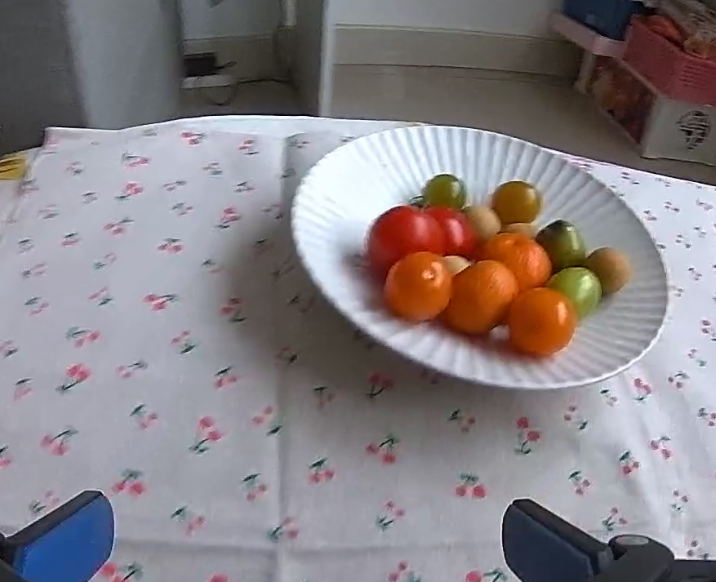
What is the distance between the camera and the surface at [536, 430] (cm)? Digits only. 28.7
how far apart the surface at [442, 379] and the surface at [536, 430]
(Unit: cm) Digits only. 5.5
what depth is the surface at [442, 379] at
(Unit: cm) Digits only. 30.6
